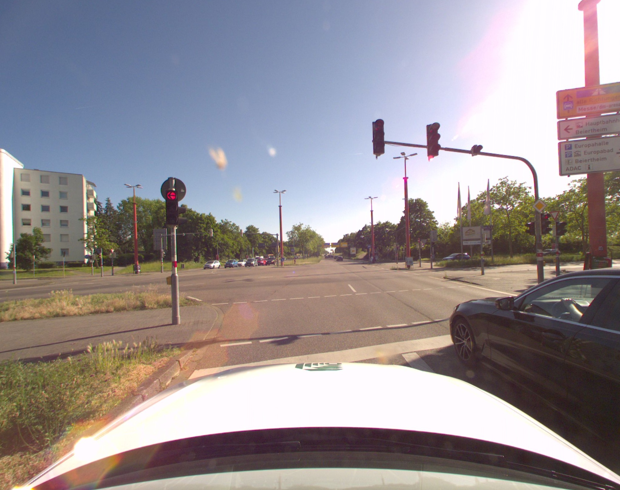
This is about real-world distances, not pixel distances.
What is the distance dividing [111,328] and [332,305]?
583cm

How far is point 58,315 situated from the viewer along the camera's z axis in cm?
850

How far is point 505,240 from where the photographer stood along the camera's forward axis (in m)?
71.3

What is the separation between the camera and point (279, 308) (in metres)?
8.83

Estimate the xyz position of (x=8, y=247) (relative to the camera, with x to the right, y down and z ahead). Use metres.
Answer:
(-52.56, 0.46, 50.61)

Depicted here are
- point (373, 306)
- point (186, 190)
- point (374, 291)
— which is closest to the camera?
point (186, 190)

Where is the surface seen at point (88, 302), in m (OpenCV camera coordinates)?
(-7.43, 1.93, 9.63)

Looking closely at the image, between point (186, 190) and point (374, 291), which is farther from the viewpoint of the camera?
point (374, 291)

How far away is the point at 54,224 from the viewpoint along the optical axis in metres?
55.8

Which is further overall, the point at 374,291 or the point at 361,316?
the point at 374,291

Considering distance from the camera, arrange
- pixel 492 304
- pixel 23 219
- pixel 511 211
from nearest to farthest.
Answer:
pixel 492 304, pixel 511 211, pixel 23 219

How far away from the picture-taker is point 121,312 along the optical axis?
893 centimetres

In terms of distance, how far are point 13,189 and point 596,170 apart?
7760 cm

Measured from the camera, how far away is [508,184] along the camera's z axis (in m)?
36.1

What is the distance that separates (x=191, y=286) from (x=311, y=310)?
10.1m

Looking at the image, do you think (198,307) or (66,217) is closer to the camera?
(198,307)

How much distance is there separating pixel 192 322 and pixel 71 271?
180 ft

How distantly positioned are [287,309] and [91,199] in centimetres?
7944

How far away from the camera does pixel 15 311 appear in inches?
337

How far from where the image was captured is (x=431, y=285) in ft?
45.8

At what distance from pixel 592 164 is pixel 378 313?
9046 mm

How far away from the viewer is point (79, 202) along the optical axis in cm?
5791

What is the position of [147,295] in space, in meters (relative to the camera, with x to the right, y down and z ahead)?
(-5.67, 1.75, 9.96)
